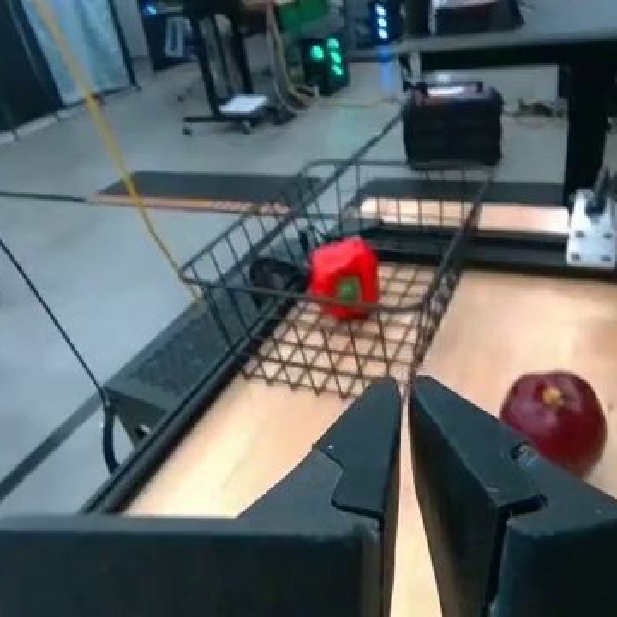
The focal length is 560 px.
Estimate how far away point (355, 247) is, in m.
0.580
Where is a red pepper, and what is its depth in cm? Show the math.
Position in the image: (341, 259)
Opposite edges: (311, 278), (377, 278)
Span in the image = 377 - 311 = 66 px
True span ≈ 7.0 cm
Distance from the camera = focal length * true span / span in the image = 560 * 7.0 / 66 = 59.4 cm
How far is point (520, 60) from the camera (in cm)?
109.1
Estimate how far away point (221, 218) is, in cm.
309.1
